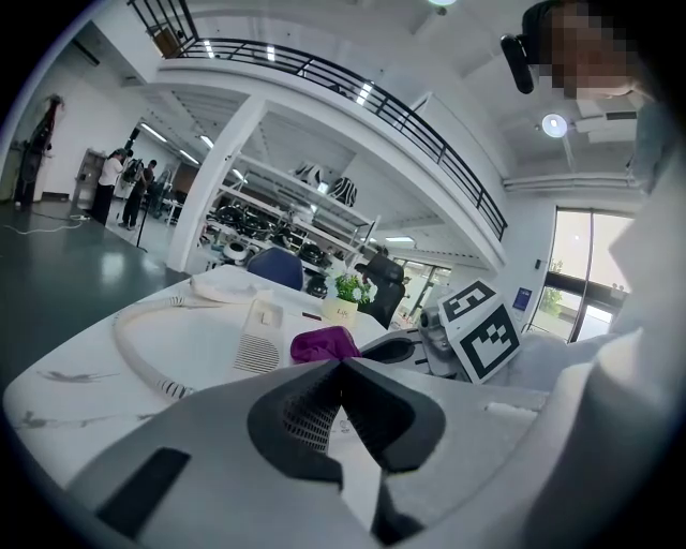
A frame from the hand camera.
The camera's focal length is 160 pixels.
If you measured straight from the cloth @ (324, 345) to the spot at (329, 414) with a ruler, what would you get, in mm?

107

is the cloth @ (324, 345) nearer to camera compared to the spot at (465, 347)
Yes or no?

no

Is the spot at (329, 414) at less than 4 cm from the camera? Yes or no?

no

